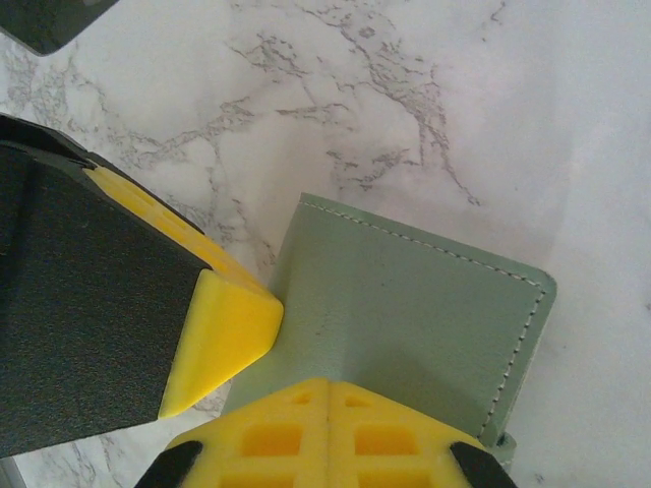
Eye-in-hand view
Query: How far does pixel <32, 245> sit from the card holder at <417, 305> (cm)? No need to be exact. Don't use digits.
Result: eight centimetres
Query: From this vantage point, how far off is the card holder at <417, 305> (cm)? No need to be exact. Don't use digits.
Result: ten centimetres
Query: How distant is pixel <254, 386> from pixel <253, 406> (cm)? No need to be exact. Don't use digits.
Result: four centimetres
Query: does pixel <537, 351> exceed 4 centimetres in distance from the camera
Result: yes
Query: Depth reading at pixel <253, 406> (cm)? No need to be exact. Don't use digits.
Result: eight centimetres
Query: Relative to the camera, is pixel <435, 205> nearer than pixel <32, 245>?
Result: no
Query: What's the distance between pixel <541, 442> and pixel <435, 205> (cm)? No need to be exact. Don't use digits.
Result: seven centimetres
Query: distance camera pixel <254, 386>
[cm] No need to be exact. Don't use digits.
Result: twelve centimetres
